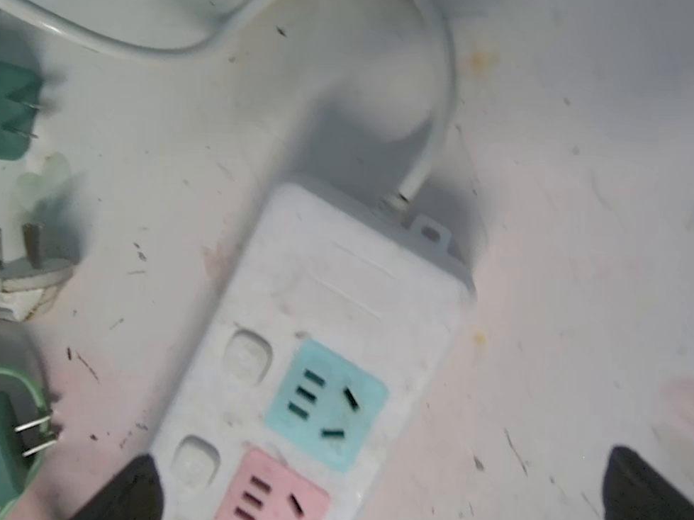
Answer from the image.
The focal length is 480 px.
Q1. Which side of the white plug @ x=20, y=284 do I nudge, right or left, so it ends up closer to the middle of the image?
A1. left

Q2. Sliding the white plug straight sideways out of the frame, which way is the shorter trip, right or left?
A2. left

